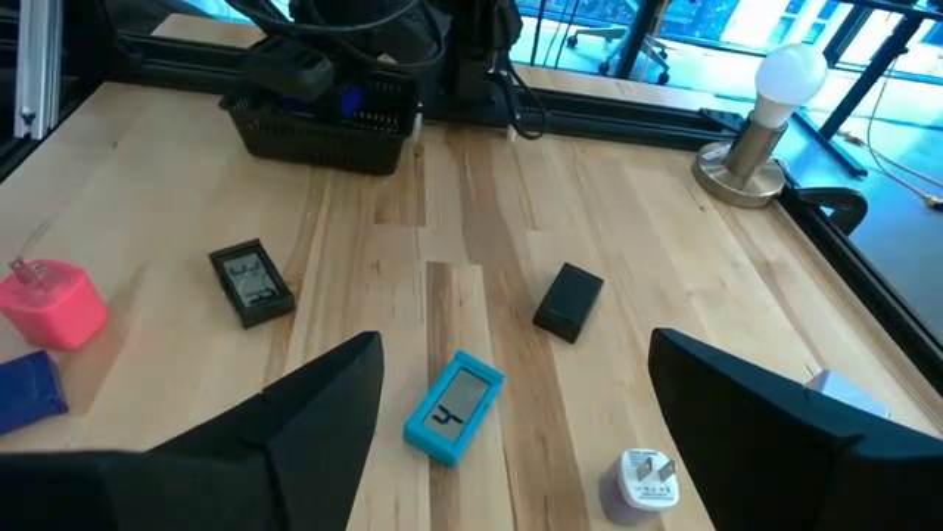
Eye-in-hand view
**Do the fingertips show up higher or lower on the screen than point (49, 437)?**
Higher.

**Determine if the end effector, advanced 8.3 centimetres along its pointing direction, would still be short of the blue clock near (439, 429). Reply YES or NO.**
YES.

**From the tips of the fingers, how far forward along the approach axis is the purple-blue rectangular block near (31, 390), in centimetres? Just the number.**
11

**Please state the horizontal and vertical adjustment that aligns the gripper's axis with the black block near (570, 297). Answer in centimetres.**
6 right, 9 down

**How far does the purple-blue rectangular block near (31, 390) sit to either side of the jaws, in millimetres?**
241 left

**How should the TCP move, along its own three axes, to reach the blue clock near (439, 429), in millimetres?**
35 left, 127 down, 125 forward

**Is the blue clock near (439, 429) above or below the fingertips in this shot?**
Below.

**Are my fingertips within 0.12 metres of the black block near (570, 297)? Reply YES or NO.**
NO.

